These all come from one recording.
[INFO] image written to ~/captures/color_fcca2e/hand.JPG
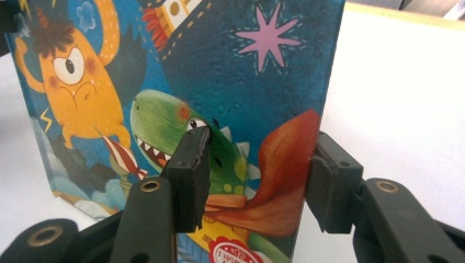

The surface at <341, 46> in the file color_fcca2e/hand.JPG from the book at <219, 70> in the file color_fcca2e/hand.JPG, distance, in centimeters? 26.8 centimeters.
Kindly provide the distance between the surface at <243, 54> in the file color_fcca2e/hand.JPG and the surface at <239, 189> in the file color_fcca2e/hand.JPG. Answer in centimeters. 5.1 centimeters.
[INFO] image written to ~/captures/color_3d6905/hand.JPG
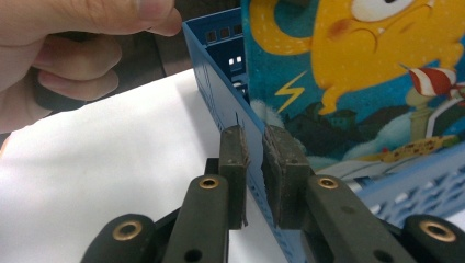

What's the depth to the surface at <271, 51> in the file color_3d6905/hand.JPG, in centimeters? 12.1 centimeters.
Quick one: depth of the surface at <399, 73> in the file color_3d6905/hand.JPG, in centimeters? 13.7 centimeters.
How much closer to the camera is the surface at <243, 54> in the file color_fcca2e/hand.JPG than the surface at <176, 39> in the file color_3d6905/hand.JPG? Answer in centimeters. 95.6 centimeters.
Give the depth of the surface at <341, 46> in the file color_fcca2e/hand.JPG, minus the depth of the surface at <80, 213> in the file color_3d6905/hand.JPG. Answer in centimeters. 9.9 centimeters.
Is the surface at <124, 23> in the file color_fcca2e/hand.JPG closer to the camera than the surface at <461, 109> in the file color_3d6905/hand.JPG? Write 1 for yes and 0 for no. 1
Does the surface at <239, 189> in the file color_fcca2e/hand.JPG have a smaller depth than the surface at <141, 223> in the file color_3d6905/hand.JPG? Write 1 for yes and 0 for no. 0
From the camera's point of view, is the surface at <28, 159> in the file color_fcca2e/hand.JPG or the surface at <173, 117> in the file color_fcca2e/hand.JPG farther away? The surface at <28, 159> in the file color_fcca2e/hand.JPG.
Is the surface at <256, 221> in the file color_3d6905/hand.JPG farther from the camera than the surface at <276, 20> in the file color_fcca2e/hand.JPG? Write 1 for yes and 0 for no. 1
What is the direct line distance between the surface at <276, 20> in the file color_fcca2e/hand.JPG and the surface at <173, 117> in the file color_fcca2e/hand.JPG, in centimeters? 5.6 centimeters.
